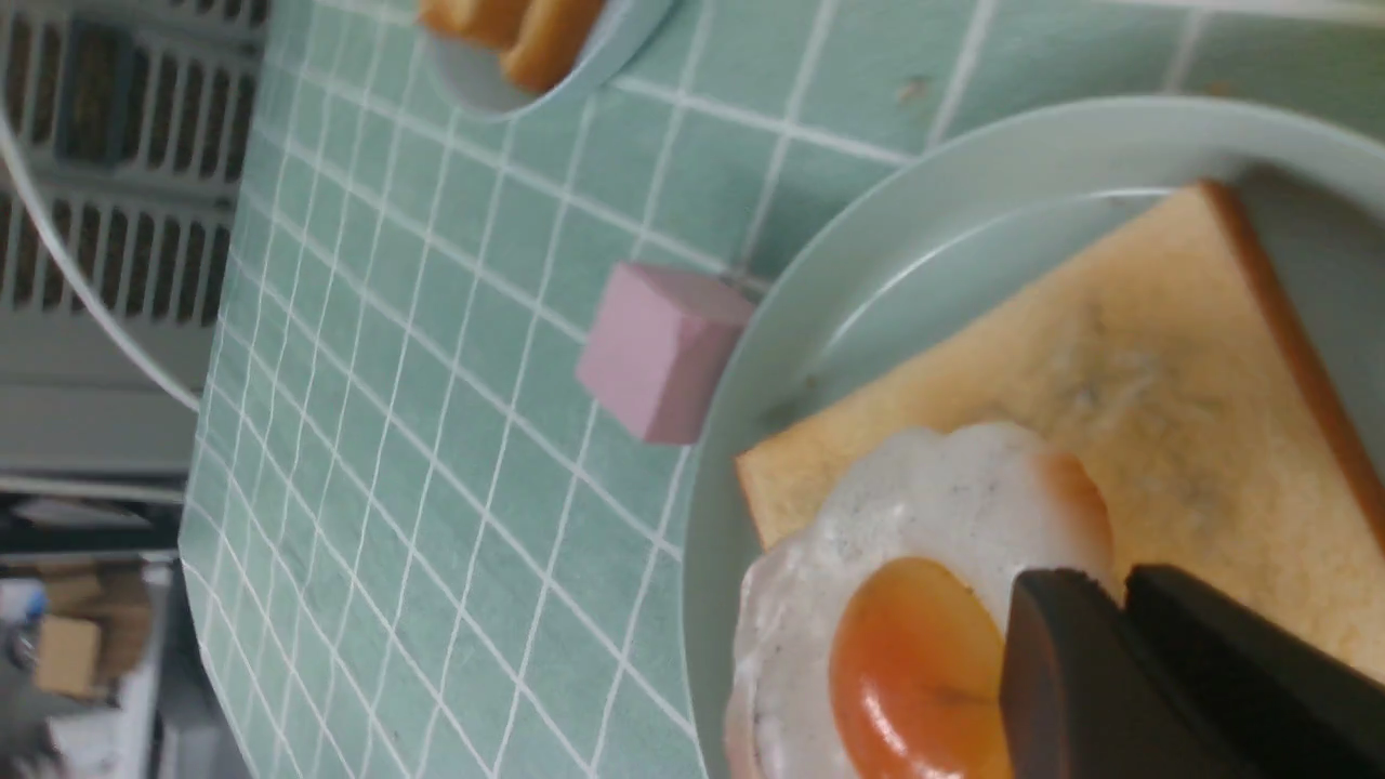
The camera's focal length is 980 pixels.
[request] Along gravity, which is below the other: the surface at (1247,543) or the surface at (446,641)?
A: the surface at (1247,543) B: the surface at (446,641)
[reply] B
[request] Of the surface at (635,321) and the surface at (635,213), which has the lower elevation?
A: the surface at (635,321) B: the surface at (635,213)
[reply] B
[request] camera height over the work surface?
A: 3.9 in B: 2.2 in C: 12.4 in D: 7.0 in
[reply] D
